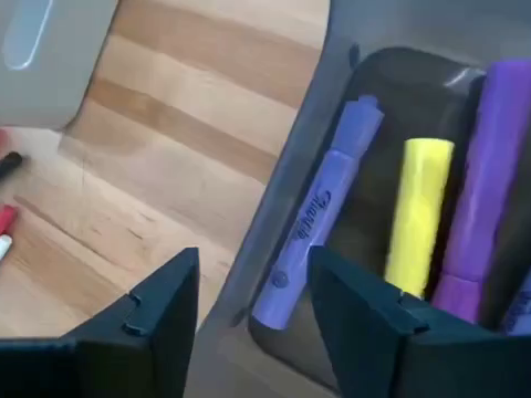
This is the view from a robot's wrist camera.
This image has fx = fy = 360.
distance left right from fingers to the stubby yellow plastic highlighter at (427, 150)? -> Right 7.6 cm.
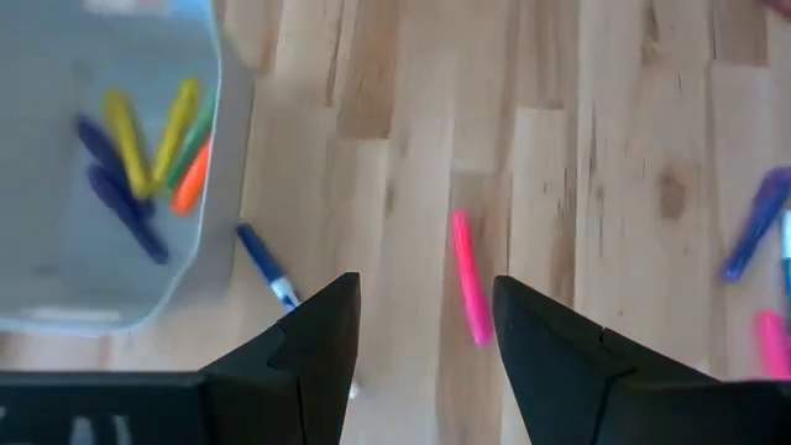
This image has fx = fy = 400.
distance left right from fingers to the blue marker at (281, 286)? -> Left 8.8 cm.
